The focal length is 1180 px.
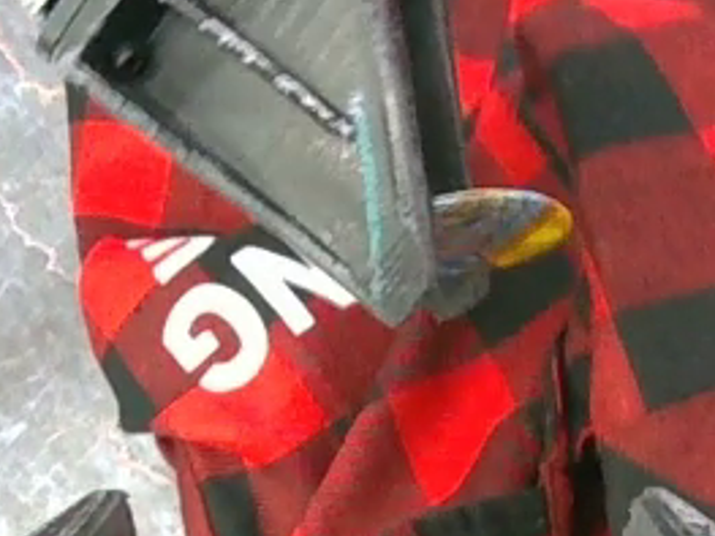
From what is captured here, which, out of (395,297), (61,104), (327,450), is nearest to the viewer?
(395,297)

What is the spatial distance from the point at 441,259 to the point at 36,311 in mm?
261

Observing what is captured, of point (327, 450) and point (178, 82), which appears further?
point (327, 450)

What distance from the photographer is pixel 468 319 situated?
1.197 ft

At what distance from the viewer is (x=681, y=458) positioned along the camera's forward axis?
0.245m

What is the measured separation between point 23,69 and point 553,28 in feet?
1.023

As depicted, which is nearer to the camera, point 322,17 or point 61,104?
point 322,17

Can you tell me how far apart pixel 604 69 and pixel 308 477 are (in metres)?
0.144

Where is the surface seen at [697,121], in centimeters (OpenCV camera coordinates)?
(8.0, -3.4, 27.9)

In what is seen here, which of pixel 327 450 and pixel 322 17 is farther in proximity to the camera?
pixel 327 450

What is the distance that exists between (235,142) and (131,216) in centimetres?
21.8

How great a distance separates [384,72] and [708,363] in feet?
0.312

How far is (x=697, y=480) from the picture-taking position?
243 mm

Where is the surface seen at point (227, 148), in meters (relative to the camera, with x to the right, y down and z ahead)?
(-0.025, -0.023, 0.234)

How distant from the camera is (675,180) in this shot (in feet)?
0.884

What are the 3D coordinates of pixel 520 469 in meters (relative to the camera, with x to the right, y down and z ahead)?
(0.044, 0.055, 0.314)

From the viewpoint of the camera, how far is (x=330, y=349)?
1.196 ft

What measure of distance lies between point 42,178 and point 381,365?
20.9cm

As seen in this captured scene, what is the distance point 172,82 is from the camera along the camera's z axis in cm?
23.6

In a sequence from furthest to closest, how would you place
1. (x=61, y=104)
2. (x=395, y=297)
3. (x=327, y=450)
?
(x=61, y=104) → (x=327, y=450) → (x=395, y=297)

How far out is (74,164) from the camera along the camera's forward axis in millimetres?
458

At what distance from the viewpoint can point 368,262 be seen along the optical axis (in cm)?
22.7

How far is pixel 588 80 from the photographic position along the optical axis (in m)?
0.290
